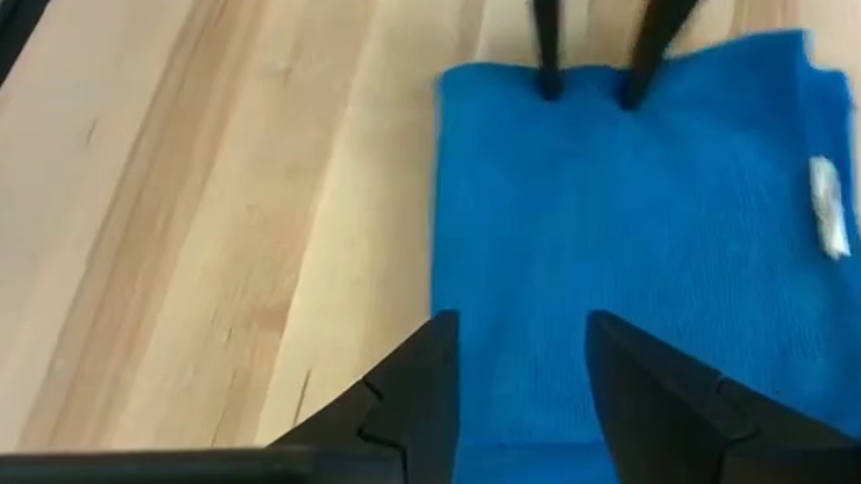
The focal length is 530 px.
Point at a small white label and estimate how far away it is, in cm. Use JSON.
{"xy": [829, 208], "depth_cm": 18.3}
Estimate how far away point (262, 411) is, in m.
0.169
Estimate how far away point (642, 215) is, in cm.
18.9
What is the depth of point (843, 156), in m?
0.191
